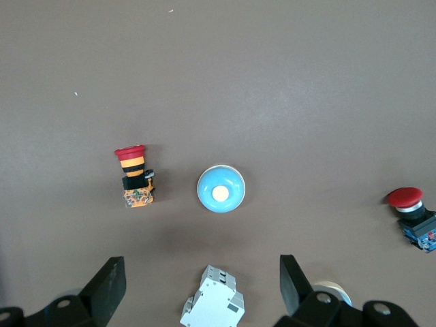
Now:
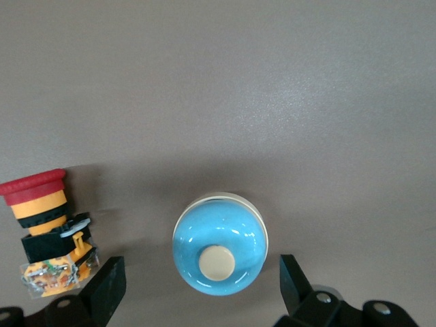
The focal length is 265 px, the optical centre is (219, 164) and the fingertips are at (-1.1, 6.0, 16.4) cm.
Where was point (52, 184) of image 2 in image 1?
[139, 152]
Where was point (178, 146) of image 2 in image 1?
[203, 138]
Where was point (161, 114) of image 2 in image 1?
[196, 121]
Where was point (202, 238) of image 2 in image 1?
[213, 183]
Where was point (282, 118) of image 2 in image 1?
[257, 129]
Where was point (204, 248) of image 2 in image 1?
[214, 187]
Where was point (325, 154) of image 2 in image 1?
[277, 148]
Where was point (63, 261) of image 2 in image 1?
[144, 190]
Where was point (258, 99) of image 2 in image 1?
[246, 118]
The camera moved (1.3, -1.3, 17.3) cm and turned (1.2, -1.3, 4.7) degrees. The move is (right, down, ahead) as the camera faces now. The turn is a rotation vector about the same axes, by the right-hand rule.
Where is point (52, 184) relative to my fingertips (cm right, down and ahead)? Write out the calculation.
Same point in image 1: (139, 152)
Lens distortion: small
Corrected for the turn = (139, 152) rotated by (-1.2, 1.3, -4.7) degrees = (145, 164)
Parallax in x = 145 - 52 = 93 px
Pixels from centre = 145 - 219 = -74 px
Depth = (focal length * move right - pixels from centre * move ahead) / parallax = (265 * 1.3 - (-74) * 17.3) / 93 = (344.5 - (-1280.2)) / 93 = 1624.7 / 93 = 17.5 cm
Right of the camera ≈ -11.2 cm
Down from the camera ≈ 1.4 cm
From the fingertips = (right, down, depth) - fingertips = (-11.2, 1.4, 17.5) - (-1.1, 6.0, 16.4) = (-10.1, -4.6, 1.1) cm
Between the fingers? no
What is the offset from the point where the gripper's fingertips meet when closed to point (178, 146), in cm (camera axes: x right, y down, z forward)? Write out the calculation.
Same point in image 1: (203, 138)
Lens distortion: small
Corrected for the turn = (203, 138) rotated by (-1.2, 1.3, -4.7) degrees = (207, 145)
Parallax in x = 207 - 178 = 29 px
Pixels from centre = 207 - 219 = -12 px
Depth = (focal length * move right - pixels from centre * move ahead) / parallax = (265 * 1.3 - (-12) * 17.3) / 29 = (344.5 - (-207.6)) / 29 = 552.1 / 29 = 19.0 cm
Right of the camera = (x - centre x) * depth / focal length = (178 - 219) * 19.0 / 265 = -2.9 cm
Down from the camera = (y - centre y) * depth / focal length = (146 - 164) * 19.0 / 265 = -1.3 cm
From the fingertips = (right, down, depth) - fingertips = (-2.9, -1.3, 19.0) - (-1.1, 6.0, 16.4) = (-1.8, -7.3, 2.6) cm
Between the fingers? no
